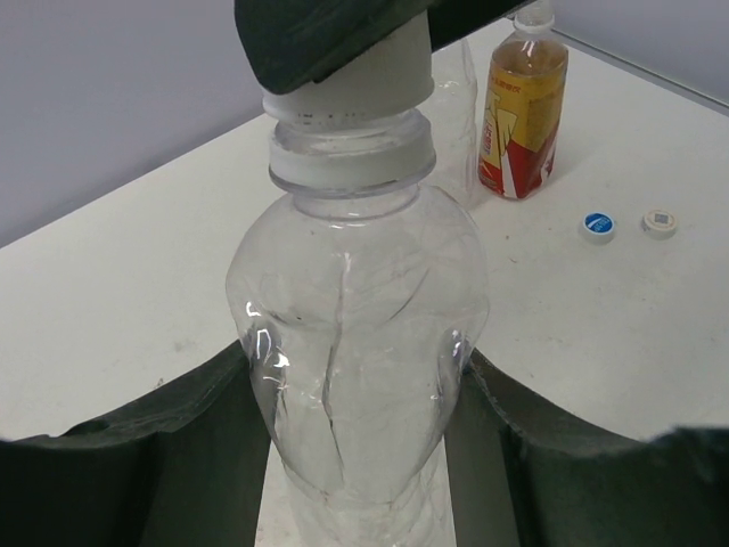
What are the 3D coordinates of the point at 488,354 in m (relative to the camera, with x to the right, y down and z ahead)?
(0.104, 0.068, 0.409)

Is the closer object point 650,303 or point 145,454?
point 145,454

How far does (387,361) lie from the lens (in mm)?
98

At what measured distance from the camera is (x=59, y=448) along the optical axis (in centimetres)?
4.6

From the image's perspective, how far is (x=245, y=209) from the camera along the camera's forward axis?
55.1 centimetres

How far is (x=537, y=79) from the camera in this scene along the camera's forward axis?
0.403m

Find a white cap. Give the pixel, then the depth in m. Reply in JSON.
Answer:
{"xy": [660, 222], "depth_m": 0.457}

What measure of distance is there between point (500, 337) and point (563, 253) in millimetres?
112

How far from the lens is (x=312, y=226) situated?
0.093 metres

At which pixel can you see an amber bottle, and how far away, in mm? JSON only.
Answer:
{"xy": [521, 108], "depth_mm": 425}

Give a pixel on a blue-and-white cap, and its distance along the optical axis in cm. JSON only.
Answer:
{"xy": [599, 226], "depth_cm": 45.8}

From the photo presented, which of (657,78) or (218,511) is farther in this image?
(657,78)

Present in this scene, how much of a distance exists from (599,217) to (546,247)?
0.058m

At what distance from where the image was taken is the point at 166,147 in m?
0.619

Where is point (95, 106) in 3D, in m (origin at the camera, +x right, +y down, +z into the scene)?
(-0.293, -0.182, 0.542)

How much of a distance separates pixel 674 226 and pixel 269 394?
0.469 metres

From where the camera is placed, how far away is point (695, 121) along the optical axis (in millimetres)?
548

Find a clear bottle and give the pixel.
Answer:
(358, 308)

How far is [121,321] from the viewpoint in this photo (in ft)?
1.569

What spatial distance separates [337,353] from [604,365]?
0.358 metres

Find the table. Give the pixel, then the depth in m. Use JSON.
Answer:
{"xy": [694, 342], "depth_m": 0.391}

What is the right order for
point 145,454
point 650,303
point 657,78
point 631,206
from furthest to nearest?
point 657,78, point 631,206, point 650,303, point 145,454
